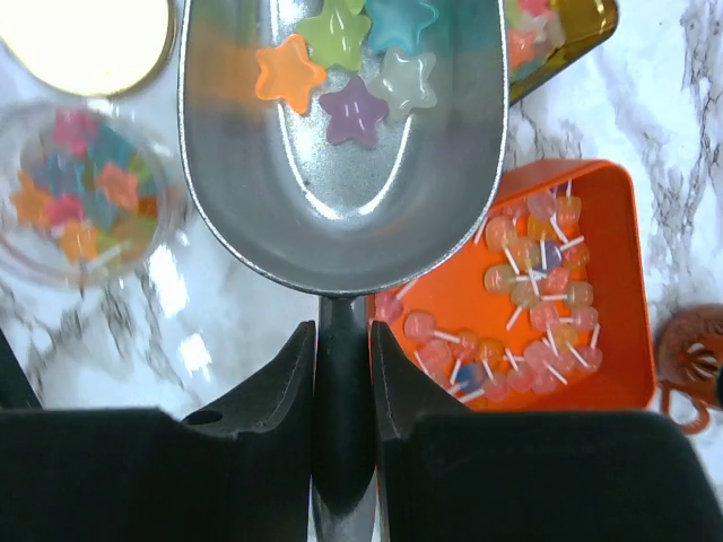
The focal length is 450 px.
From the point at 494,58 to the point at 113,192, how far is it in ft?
0.63

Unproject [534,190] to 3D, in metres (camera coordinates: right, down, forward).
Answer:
(0.095, -0.046, 0.246)

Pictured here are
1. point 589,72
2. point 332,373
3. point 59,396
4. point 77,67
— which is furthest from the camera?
point 589,72

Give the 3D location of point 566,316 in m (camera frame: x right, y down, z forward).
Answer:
(0.152, 0.033, 0.332)

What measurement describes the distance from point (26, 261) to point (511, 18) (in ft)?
1.03

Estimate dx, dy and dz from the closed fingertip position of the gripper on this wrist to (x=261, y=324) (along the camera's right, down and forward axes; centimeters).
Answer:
(-6.1, 1.4, 14.1)

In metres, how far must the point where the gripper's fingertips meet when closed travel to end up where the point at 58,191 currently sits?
0.17

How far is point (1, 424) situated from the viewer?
0.111 ft

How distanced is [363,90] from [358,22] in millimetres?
18

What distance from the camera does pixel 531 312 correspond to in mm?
325

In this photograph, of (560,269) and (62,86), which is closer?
(62,86)

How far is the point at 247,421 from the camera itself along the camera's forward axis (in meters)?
0.07

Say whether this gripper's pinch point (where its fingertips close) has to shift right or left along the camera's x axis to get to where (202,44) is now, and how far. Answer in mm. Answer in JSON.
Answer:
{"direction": "left", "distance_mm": 35}

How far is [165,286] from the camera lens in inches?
10.64

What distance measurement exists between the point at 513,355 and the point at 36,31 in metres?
0.35

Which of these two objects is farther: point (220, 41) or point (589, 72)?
point (589, 72)

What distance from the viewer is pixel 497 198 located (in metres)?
0.25

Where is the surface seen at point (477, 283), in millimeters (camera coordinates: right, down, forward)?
(80, 7, 314)

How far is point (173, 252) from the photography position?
0.27 meters

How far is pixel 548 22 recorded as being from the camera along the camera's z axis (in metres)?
0.26

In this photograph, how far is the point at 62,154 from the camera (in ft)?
0.70

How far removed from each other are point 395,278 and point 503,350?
23.9cm

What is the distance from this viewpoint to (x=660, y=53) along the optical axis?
1.002ft

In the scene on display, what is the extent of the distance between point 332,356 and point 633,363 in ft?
0.94

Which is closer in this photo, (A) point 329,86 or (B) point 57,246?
(A) point 329,86

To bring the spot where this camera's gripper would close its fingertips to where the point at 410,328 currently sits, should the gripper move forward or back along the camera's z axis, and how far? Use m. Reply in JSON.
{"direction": "forward", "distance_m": 0.158}

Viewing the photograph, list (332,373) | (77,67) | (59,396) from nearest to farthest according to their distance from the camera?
(332,373) → (77,67) → (59,396)
